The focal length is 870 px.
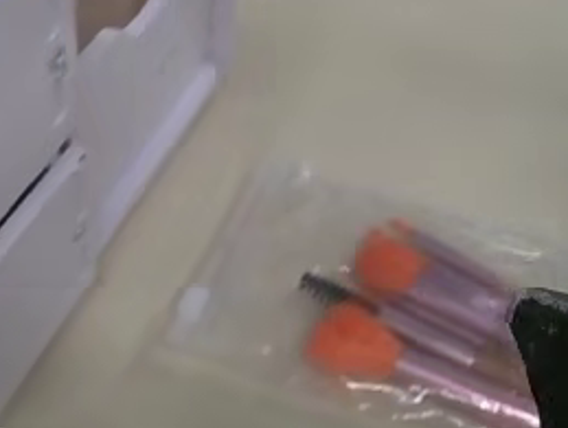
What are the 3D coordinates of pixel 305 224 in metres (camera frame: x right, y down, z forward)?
(0.006, 0.003, 0.285)

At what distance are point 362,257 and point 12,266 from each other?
0.387 ft

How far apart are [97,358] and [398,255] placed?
97 mm

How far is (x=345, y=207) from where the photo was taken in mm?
292

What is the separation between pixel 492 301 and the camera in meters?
0.26

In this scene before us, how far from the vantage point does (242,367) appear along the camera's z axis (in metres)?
0.24

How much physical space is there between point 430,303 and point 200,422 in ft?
0.25

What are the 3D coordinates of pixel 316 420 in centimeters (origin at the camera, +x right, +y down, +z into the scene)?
(0.8, 5.4, 23.2)

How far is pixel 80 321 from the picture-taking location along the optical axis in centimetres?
24.4

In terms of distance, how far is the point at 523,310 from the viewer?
10.2 centimetres

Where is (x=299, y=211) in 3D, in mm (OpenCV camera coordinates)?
(4, -1, 289)

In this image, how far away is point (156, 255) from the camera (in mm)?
267

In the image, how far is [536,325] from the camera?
9.9cm

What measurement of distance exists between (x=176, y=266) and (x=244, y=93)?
0.304 feet

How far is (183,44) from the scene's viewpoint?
28.6 cm

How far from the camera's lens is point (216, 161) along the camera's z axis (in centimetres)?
30.2

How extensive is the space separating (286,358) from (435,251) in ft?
0.21

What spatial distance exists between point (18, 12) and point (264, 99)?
17.2 centimetres
